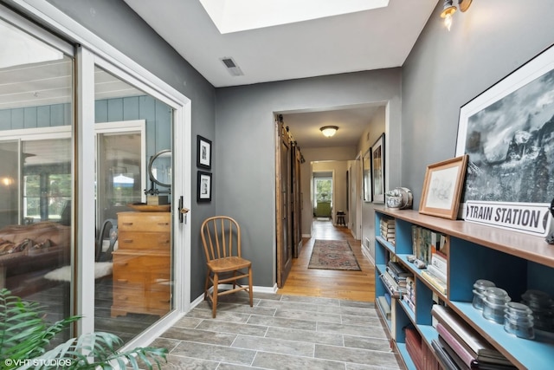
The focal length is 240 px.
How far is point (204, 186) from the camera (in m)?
2.699
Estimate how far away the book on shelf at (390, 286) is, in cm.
175.4
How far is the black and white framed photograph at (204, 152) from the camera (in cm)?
268.9
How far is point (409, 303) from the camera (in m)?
1.495
